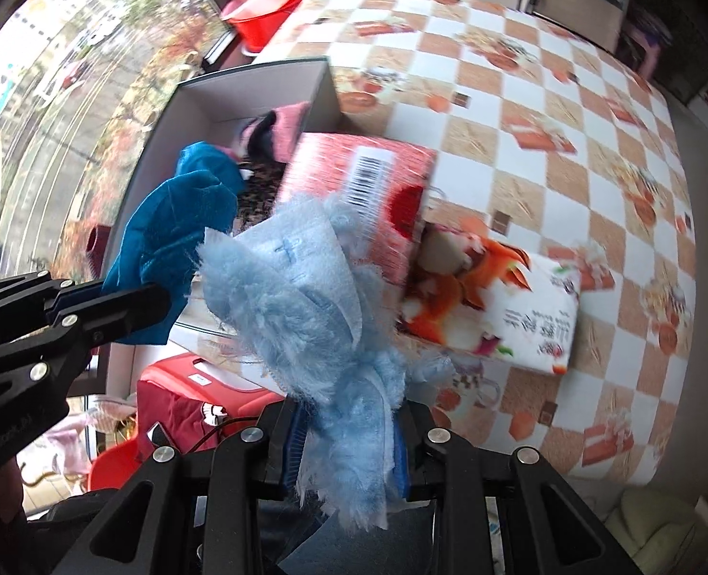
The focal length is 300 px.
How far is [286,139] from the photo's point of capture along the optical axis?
0.795ft

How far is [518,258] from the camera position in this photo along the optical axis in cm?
21.1

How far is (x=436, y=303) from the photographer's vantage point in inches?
8.40

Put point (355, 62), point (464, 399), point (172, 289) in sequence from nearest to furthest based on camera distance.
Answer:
point (172, 289), point (464, 399), point (355, 62)

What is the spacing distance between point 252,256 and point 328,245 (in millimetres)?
26

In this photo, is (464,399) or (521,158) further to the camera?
(521,158)

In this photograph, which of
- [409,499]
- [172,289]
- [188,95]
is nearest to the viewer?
[409,499]

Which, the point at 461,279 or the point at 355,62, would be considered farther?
the point at 355,62

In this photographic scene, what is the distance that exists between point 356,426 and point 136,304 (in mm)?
100

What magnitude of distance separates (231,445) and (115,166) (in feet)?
10.01

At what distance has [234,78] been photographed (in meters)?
0.26

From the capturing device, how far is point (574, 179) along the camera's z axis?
272 mm

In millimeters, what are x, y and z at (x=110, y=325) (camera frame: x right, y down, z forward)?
(-96, 13, 87)

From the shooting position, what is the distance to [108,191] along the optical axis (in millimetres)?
1860

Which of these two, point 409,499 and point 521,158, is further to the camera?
point 521,158

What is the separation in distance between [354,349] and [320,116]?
24.5 centimetres

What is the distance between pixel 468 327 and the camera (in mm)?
208

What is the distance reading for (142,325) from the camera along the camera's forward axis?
0.10 metres

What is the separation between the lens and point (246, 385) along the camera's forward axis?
0.73 metres

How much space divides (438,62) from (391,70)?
0.238 ft

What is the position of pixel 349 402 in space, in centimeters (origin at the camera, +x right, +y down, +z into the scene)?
(-0.1, 3.7, 9.0)

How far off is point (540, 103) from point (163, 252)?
458mm

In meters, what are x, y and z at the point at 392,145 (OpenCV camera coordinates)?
(0.021, -0.077, 0.146)
